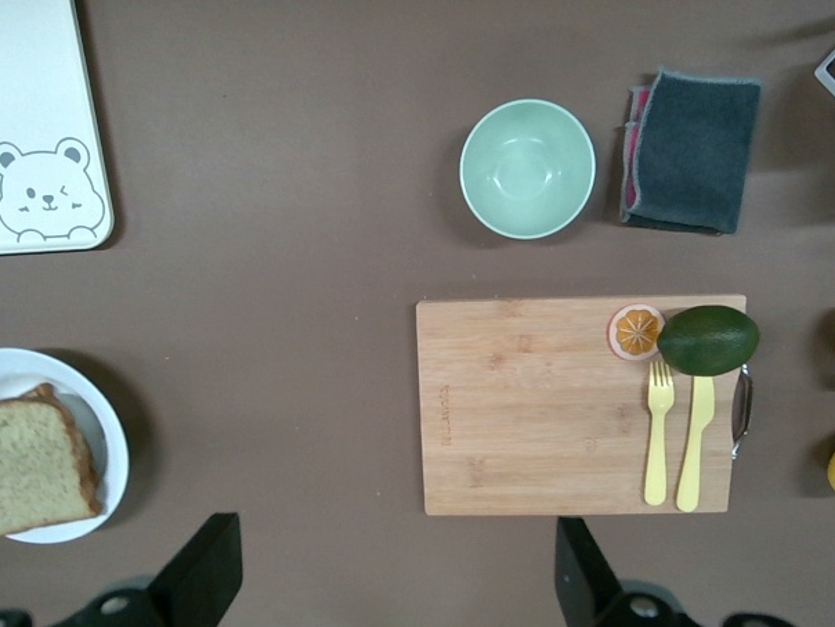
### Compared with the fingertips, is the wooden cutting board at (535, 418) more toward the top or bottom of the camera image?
top

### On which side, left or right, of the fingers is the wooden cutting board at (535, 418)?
right

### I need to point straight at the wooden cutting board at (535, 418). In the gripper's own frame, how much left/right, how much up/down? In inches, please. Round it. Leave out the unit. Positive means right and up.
(5, -3)

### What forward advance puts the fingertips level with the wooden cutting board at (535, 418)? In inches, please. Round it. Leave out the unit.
16

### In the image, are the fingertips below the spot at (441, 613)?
no

